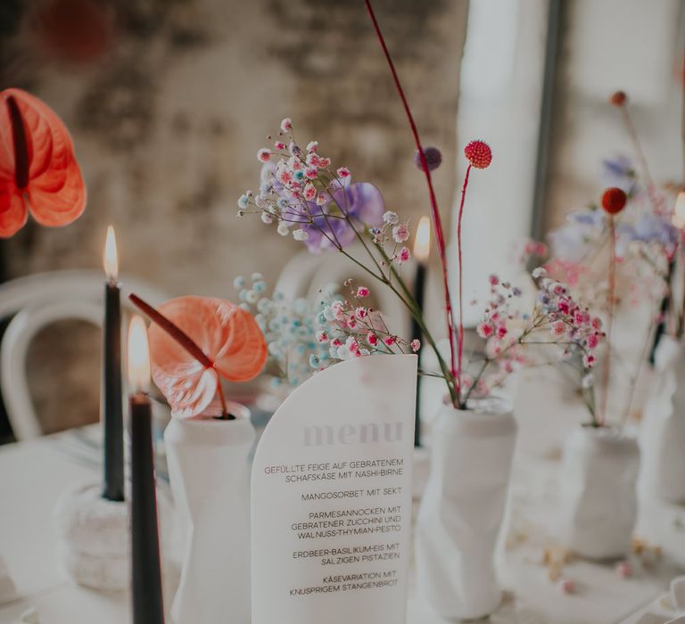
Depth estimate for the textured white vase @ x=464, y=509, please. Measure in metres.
0.911 m

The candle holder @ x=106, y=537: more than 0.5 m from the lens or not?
yep

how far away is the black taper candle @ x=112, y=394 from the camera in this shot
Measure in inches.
36.5 in

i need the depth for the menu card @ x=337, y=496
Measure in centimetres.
81.3 cm

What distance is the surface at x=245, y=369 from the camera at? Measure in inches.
33.3 in

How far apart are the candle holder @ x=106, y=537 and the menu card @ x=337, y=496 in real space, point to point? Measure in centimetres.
23.4 cm

